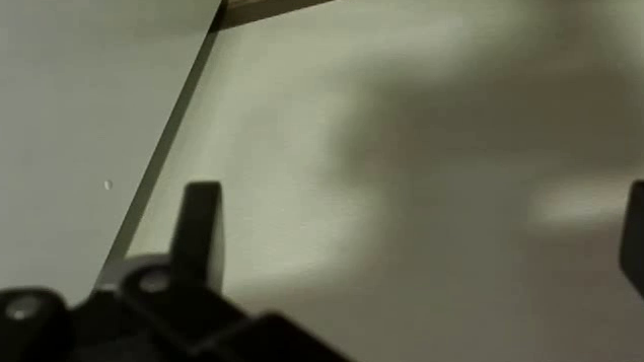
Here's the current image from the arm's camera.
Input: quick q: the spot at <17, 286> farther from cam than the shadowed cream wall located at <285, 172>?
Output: Nope
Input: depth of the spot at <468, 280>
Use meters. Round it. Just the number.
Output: 0.76
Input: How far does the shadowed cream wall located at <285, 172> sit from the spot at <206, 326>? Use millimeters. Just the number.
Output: 898
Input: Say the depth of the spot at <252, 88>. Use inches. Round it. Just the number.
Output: 48
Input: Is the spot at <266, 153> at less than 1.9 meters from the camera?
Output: Yep
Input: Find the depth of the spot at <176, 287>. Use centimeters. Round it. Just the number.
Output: 11
